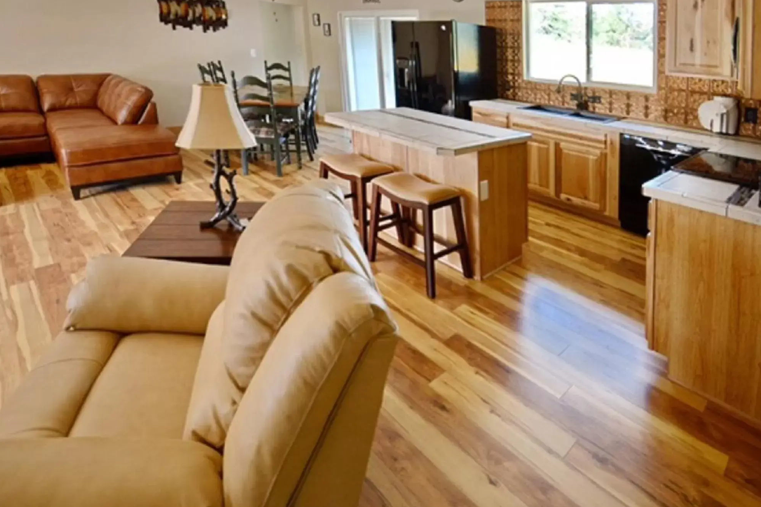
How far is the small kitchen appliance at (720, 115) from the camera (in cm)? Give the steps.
Edge pixels: (697, 115), (738, 115)
True span: about 26.2 cm
Span in the image = 738 - 697 = 41 px
Focal length: about 620 px
Distance = focal length * true span / span in the image = 620 * 26.2 / 41 = 396.2 cm
